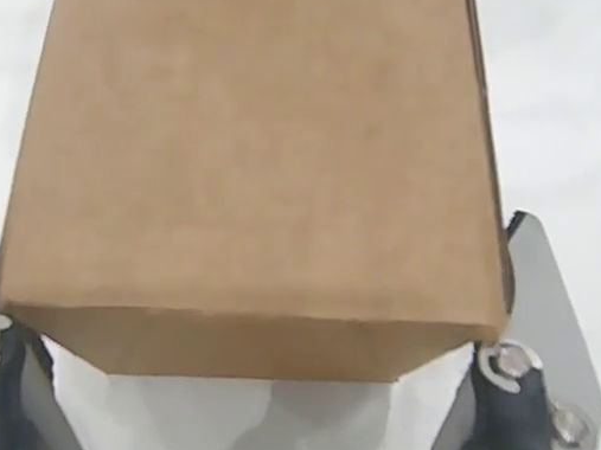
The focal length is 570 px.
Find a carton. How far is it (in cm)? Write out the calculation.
Location: (257, 127)
Opposite edges: (23, 132), (492, 145)
Size in pixels = sqrt((492 - 23)^2 + (145 - 132)^2) = 469 px
True size: about 8.0 cm
Distance = focal length * true size / size in pixels = 570 * 8.0 / 469 = 9.7 cm
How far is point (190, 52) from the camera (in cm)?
10.3
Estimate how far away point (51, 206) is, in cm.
8.7
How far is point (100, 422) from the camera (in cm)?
15.4
